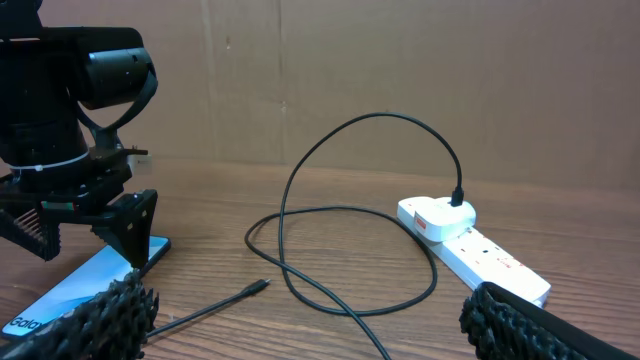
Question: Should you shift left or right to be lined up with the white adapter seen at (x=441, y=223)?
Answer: Right, no doubt.

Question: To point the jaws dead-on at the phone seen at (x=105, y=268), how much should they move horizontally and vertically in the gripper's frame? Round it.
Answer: Aligning the claw with the phone seen at (x=105, y=268) in the tool frame takes 0.24m to the left and 0.17m down.

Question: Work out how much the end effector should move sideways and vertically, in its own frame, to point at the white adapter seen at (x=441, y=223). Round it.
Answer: Move the gripper 0.14m to the right and 0.13m down.

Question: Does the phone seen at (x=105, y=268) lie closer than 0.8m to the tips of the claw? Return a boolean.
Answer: True

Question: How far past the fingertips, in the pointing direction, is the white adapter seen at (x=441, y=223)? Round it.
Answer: The white adapter seen at (x=441, y=223) is 0.24m ahead.

